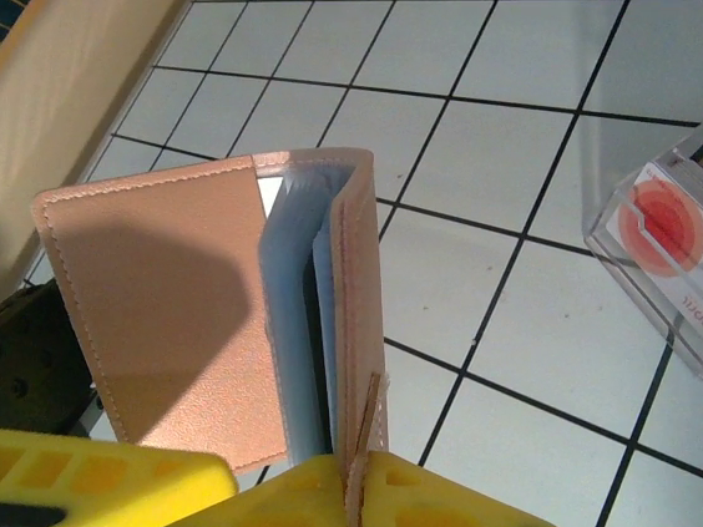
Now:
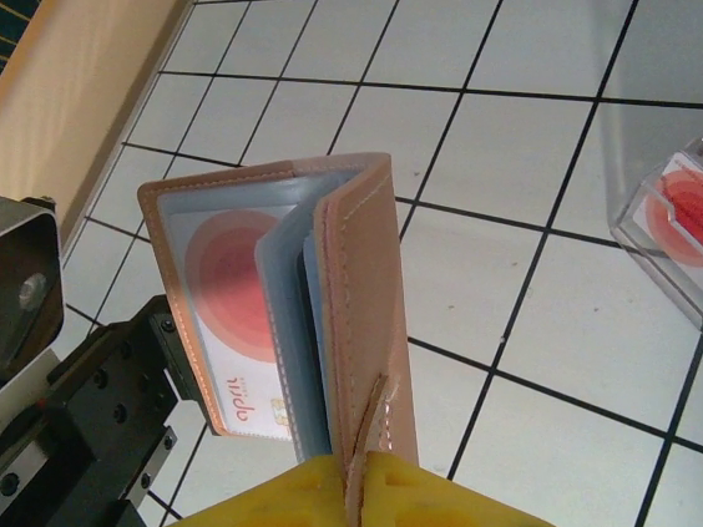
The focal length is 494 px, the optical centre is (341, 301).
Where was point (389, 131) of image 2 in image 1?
[375, 133]
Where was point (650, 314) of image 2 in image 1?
[618, 322]
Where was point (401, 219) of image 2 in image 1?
[382, 220]
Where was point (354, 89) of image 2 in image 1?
[343, 91]
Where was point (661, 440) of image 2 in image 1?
[623, 447]
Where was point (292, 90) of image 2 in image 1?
[282, 90]
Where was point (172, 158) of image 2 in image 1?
[160, 151]
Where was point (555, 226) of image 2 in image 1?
[531, 232]
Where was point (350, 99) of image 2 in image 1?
[339, 101]
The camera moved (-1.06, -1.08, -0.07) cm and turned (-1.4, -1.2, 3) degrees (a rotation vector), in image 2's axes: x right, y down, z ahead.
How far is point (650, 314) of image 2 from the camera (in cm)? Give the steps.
Match in image 1: (618, 322)
Lens distortion: small
With the camera's turn undone = (618, 322) rotated by (1.4, 1.2, -3) degrees = (632, 295)
Disparity in y = 295 - 314 = -19 px
Pixels from centre = 295 - 301 = -6 px
Depth = (focal length * move down - pixels from centre * move ahead) / disparity = (494 * (-1.08) - (-6) * (-0.07)) / (-19) = (-533.52 - 0.42) / (-19) = -533.94 / (-19) = 28.1 cm
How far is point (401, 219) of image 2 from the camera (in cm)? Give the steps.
Match in image 1: (382, 220)
Lens distortion: small
With the camera's turn undone = (382, 220) rotated by (1.4, 1.2, -3) degrees = (388, 205)
Disparity in y = 205 - 219 = -14 px
Pixels from centre = 205 - 301 = -96 px
Depth = (focal length * move down - pixels from centre * move ahead) / disparity = (494 * (-1.08) - (-96) * (-0.07)) / (-14) = (-533.52 - 6.72) / (-14) = -540.24 / (-14) = 38.6 cm
